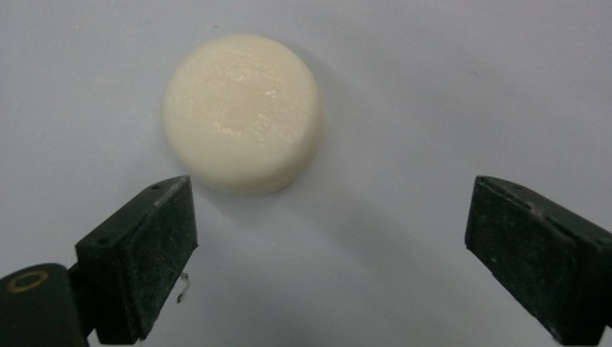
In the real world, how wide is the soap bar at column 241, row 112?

2.4 inches

